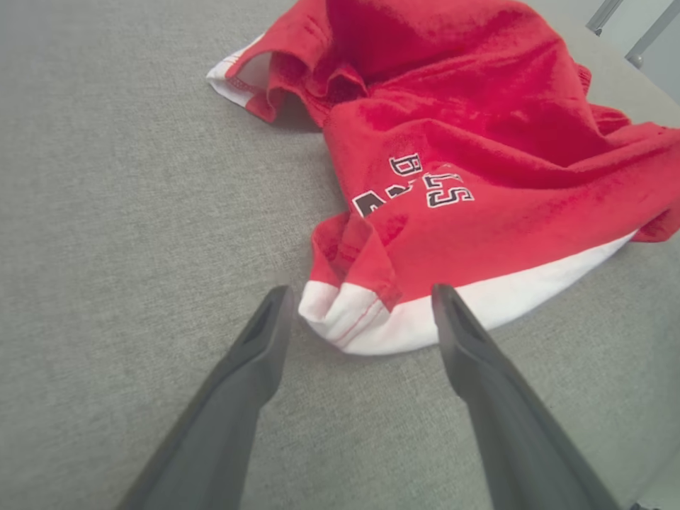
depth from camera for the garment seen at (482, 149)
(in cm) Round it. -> About 18 cm.
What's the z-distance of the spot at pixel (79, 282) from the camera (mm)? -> That's 135 mm.
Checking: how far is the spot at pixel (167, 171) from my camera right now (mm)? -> 169 mm or so.
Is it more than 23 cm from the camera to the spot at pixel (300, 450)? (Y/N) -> N
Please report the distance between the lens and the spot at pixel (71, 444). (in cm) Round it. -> It's about 11 cm away.
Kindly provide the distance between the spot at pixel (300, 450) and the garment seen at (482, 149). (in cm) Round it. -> About 17 cm apart.
